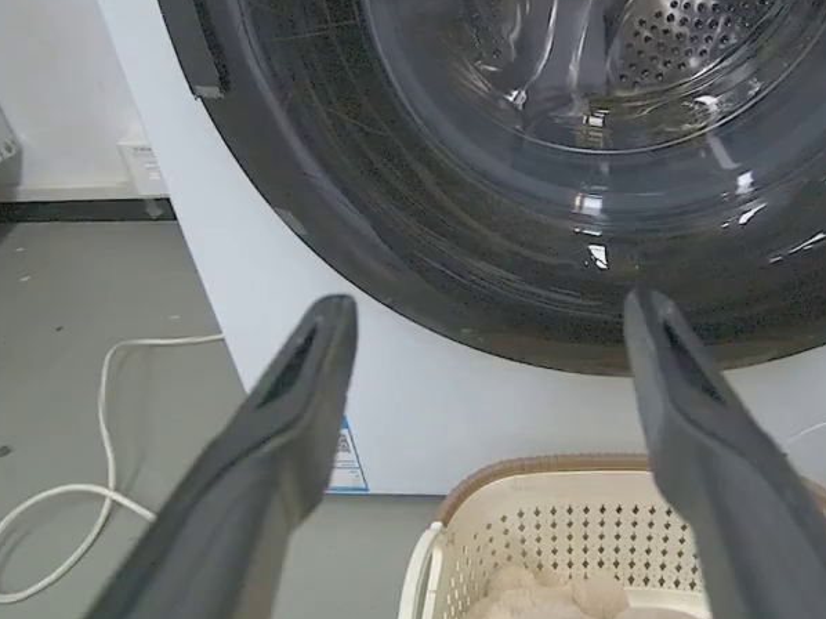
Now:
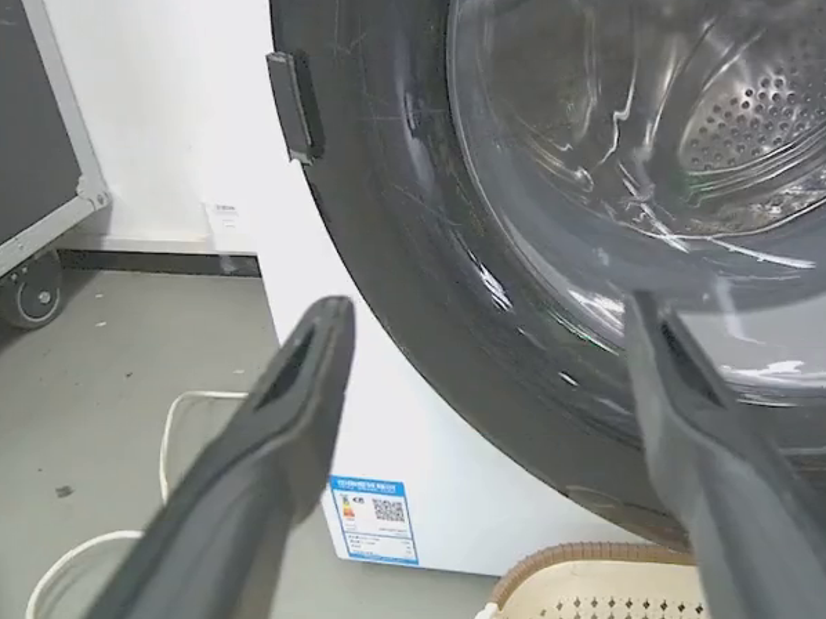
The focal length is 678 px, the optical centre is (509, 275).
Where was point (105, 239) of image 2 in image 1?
[18, 190]
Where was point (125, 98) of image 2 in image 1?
[21, 37]
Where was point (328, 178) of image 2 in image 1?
[234, 114]
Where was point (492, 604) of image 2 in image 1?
[437, 523]
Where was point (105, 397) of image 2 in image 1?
[36, 353]
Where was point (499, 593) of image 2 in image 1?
[444, 511]
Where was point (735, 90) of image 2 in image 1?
[660, 2]
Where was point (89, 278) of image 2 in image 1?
[5, 232]
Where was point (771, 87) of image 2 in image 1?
out of view
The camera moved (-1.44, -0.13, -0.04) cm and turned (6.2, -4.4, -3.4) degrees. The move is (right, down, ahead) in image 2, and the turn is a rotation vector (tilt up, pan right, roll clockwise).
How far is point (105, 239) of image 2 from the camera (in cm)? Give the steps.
Match in image 1: (18, 190)
Lens distortion: too large to triangulate
Estimated depth ≈ 119.6 cm
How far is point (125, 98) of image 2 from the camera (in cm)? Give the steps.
Match in image 1: (21, 37)
Lens distortion: too large to triangulate
Estimated depth ≈ 104.7 cm
